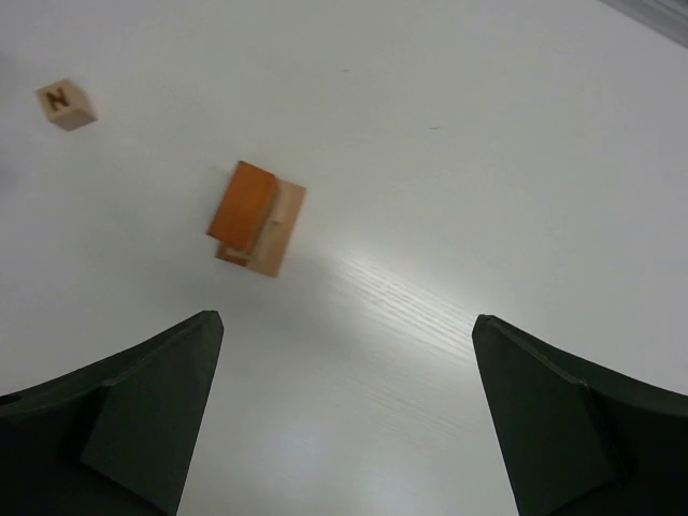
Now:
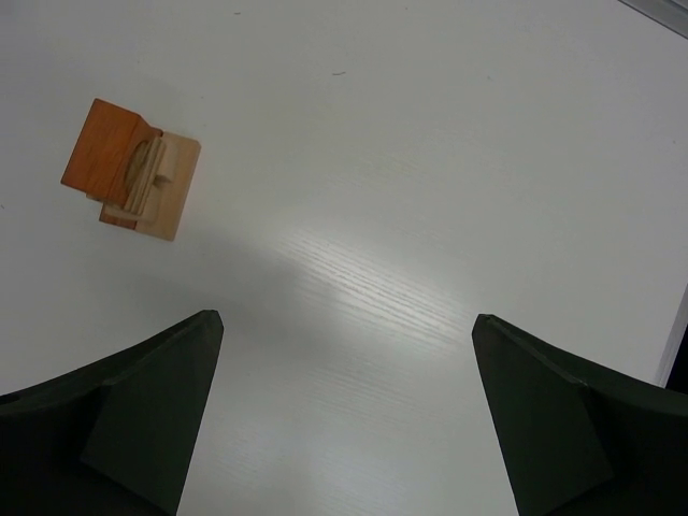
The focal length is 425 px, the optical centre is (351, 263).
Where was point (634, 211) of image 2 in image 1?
out of view
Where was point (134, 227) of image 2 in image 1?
[245, 264]
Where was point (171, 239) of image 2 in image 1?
[275, 275]
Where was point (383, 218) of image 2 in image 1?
[468, 265]
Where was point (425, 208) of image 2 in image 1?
[508, 257]
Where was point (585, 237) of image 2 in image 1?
[663, 292]
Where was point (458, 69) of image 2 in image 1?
[547, 126]
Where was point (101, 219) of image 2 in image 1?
[217, 256]
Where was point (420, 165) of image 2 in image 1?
[506, 216]
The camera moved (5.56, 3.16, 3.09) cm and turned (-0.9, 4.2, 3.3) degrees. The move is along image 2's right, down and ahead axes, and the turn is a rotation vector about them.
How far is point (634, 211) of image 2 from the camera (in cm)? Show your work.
In image 1: out of view, so can't triangulate
Estimated depth ≈ 43.2 cm
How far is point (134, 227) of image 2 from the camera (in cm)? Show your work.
In image 1: (245, 264)
Lens distortion: small
Corrected for the turn = (245, 264) rotated by (0.9, -4.2, -3.3) degrees = (211, 264)
Parallax in x = 211 − 134 = 77 px
Pixels from centre = 211 − 351 = -140 px
Depth = (focal length × move right − pixels from centre × move ahead) / parallax = (425 × 5.56 − (-140) × 3.09) / 77 = (2363 − (-432.6)) / 77 = 2795.6 / 77 = 36.3 cm
